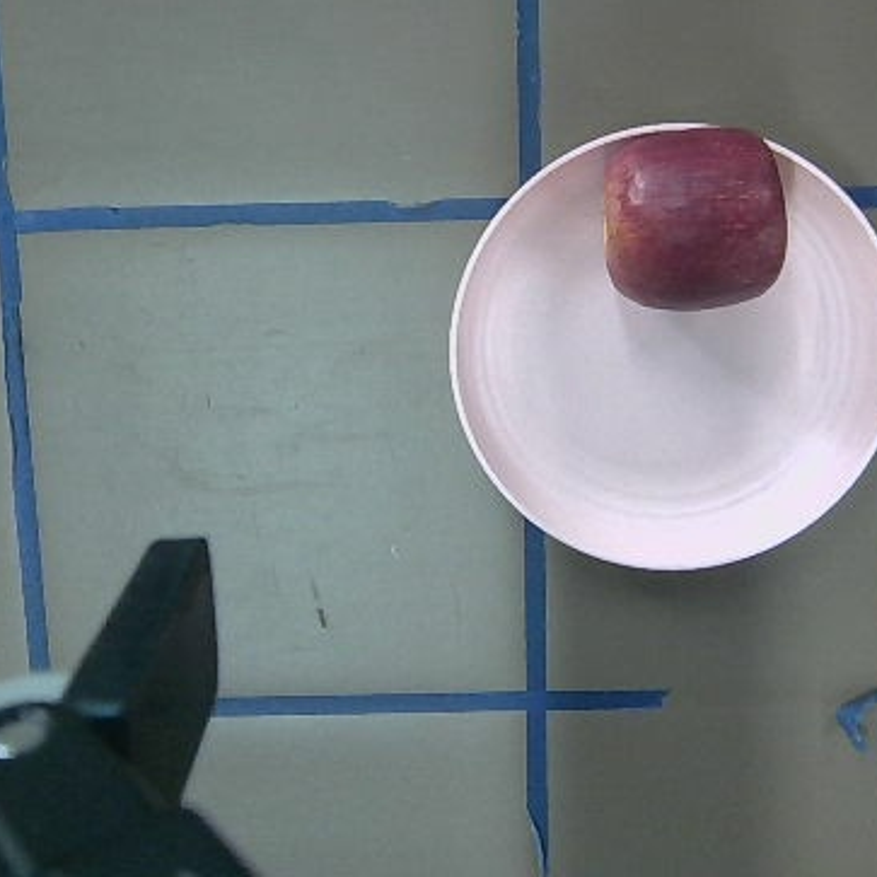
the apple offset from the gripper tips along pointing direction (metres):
0.286
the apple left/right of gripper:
right
